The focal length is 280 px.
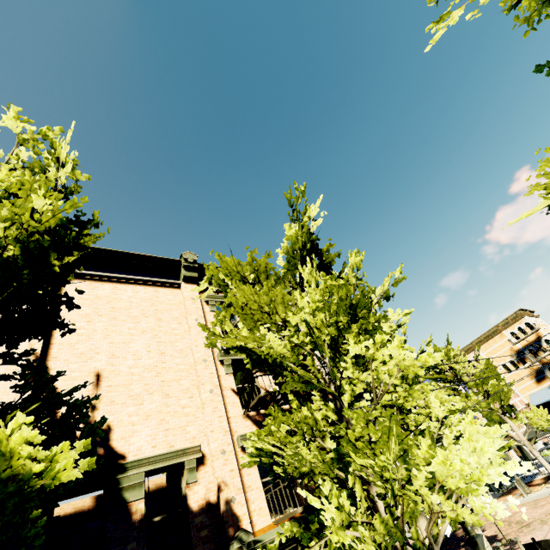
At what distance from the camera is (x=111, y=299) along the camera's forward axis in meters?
10.2

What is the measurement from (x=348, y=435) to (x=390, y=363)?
332 centimetres

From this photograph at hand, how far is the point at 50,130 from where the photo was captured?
17.1 feet

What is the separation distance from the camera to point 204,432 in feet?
27.6

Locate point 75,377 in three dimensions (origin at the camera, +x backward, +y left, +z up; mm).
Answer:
(-7824, 5685, -2922)

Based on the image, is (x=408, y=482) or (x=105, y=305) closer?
(x=408, y=482)

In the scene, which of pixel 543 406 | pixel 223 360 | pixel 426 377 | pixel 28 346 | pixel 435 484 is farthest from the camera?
pixel 543 406

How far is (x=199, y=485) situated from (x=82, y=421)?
4.20m

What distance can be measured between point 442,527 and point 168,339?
8928 millimetres

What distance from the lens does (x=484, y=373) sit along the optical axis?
19500 mm

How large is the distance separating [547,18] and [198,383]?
11.5 m

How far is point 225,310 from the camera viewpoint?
26.7 ft

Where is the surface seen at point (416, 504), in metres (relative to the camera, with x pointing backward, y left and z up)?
(-4.55, -2.34, -3.79)

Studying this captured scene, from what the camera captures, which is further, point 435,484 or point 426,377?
point 426,377

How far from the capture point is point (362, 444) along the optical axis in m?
4.62

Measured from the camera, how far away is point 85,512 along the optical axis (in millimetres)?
16859

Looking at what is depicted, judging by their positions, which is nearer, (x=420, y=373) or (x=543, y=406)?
(x=420, y=373)

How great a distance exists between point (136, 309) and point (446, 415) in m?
10.6

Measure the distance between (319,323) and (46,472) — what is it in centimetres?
467

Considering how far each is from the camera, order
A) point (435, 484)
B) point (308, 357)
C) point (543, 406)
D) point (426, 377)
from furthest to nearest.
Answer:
point (543, 406)
point (426, 377)
point (308, 357)
point (435, 484)

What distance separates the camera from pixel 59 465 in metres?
2.59

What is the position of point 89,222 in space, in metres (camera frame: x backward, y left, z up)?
(-5.69, 3.83, 1.09)

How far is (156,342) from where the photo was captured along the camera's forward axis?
9.83 metres
